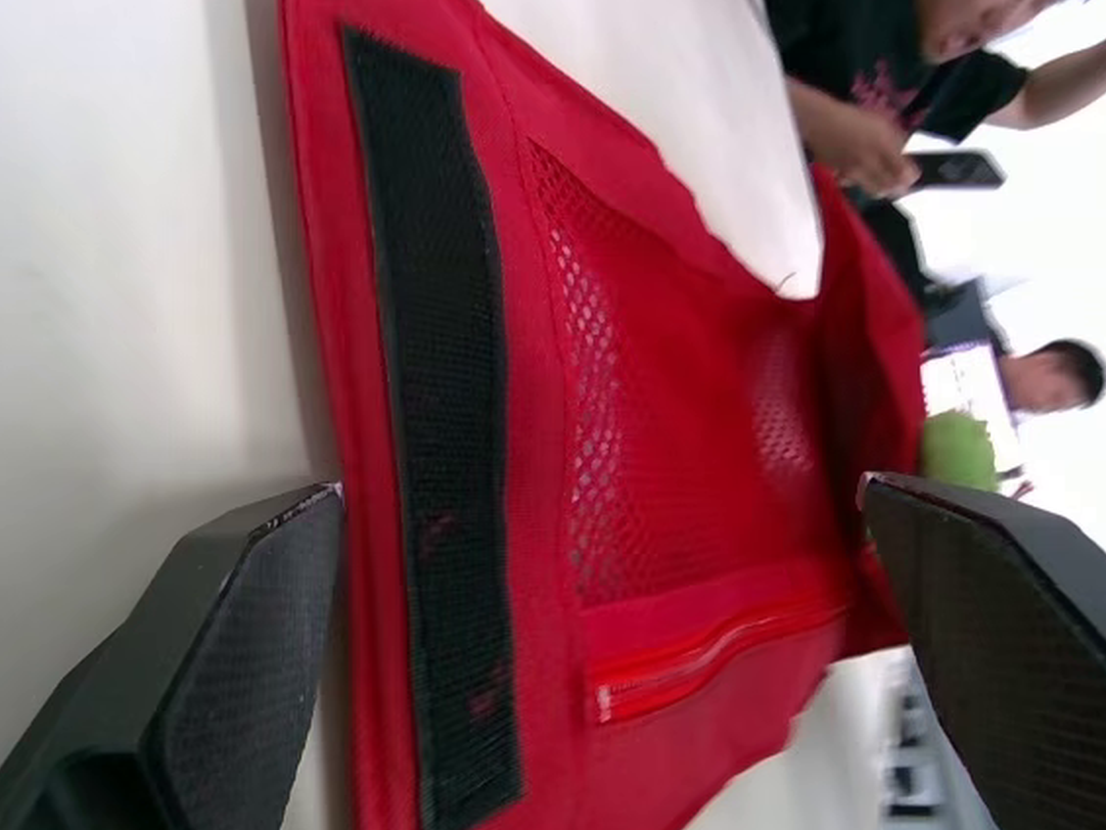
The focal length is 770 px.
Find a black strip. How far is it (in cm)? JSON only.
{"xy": [439, 271], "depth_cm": 11.3}
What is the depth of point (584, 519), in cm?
13.6
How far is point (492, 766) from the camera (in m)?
0.103
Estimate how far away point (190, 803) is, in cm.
6.0
